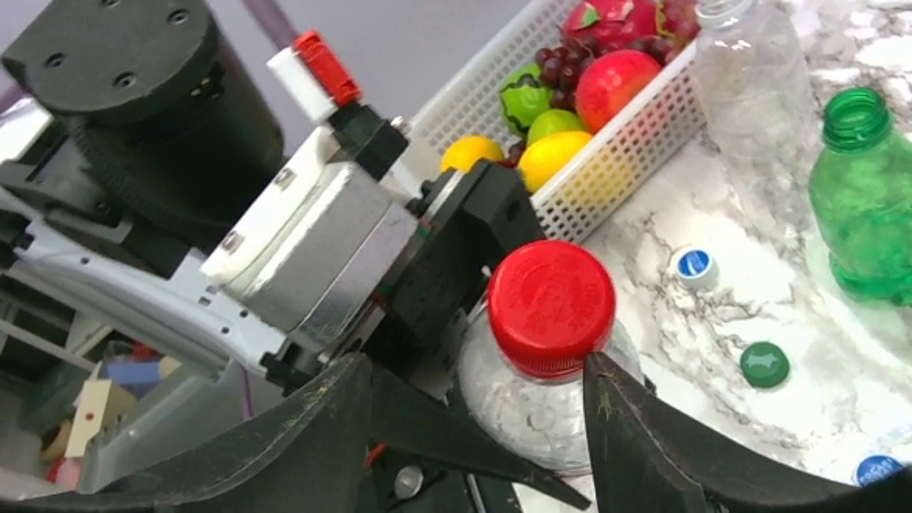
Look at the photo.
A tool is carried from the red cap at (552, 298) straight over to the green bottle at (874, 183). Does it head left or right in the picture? right
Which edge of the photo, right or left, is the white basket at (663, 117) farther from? left
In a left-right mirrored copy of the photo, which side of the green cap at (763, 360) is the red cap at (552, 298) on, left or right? right
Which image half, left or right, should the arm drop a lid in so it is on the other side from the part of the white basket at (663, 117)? left
